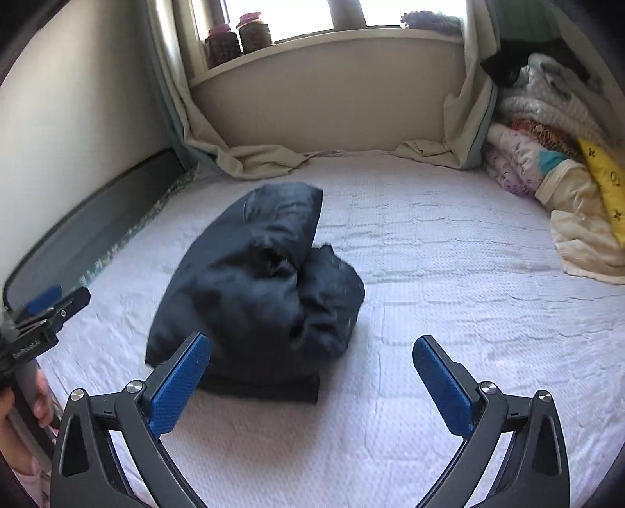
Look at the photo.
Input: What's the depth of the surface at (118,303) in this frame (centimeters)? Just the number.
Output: 46.8
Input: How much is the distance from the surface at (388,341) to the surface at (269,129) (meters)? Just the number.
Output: 1.038
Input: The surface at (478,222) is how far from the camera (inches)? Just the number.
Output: 17.1
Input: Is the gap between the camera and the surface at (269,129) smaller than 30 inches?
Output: No
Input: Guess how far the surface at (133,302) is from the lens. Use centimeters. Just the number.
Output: 46.0
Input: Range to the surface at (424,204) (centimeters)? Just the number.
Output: 53.3
